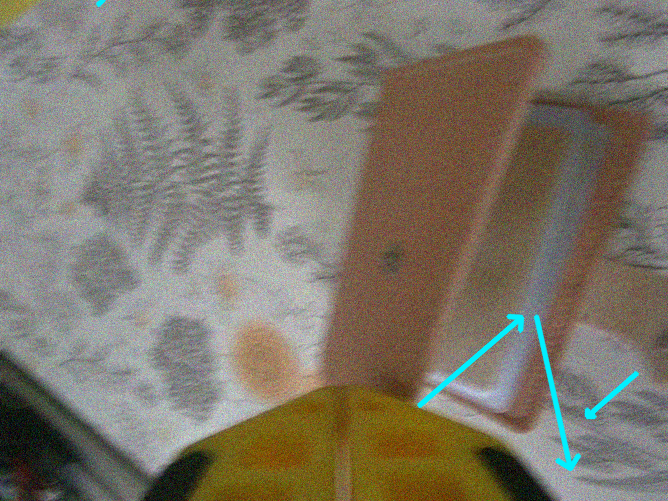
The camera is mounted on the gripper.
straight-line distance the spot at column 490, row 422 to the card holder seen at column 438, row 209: 9 centimeters
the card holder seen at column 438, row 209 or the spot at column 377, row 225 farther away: The spot at column 377, row 225
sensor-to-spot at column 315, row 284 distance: 18 centimeters
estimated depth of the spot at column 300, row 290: 18 centimeters
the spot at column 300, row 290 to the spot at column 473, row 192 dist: 11 centimeters
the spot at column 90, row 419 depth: 29 centimeters
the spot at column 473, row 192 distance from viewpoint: 8 centimeters
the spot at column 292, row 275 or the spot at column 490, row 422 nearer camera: The spot at column 490, row 422
